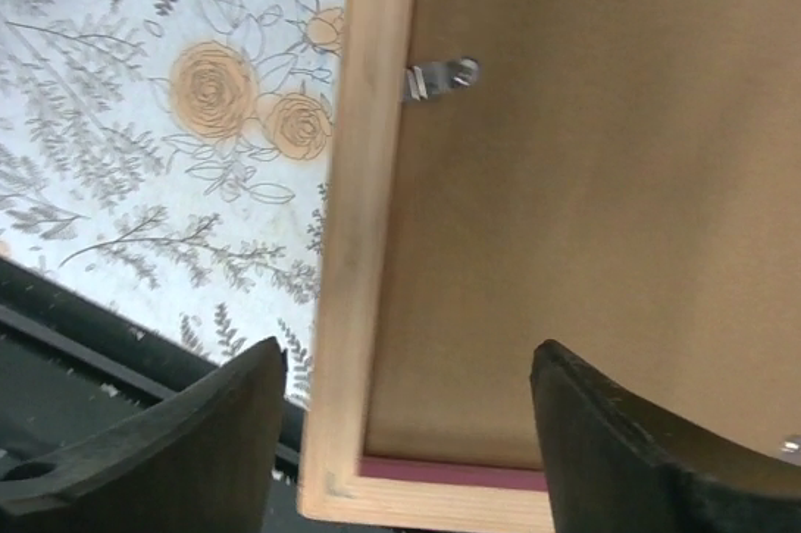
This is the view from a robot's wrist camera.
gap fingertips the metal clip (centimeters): 11.2
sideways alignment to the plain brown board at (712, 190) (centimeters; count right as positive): 10.6
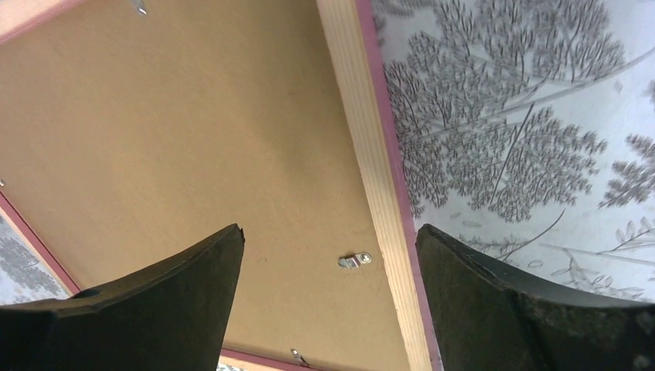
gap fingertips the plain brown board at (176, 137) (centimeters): 13.5
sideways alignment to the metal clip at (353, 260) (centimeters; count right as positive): 1.5
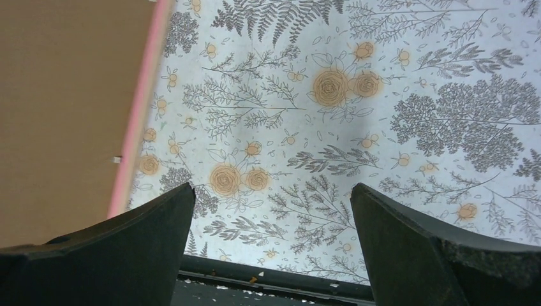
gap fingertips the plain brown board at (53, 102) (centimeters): 25.5
